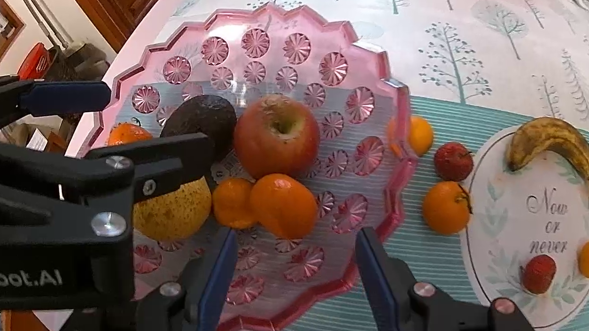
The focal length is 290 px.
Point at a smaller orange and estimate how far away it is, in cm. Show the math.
Position in the image: (230, 199)
Edge pixels: (231, 178), (236, 228)
Apparent size = √((236 − 231)² + (228 − 178)²) = 50 px
Physical size ≈ 3.7 cm
Depth = focal length × physical size ÷ apparent size = 290 × 3.7 ÷ 50 = 21.5 cm
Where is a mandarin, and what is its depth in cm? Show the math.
Position in the image: (283, 205)
Edge pixels: (255, 184), (312, 228)
Apparent size = √((312 − 255)² + (228 − 184)²) = 72 px
Physical size ≈ 4.7 cm
Depth = focal length × physical size ÷ apparent size = 290 × 4.7 ÷ 72 = 18.9 cm
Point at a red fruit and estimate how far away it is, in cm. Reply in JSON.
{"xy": [453, 160], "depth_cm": 20.4}
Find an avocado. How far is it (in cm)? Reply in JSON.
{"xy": [207, 114], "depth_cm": 22.3}
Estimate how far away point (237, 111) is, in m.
0.271
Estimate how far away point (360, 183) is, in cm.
18.9
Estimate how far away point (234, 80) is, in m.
0.275
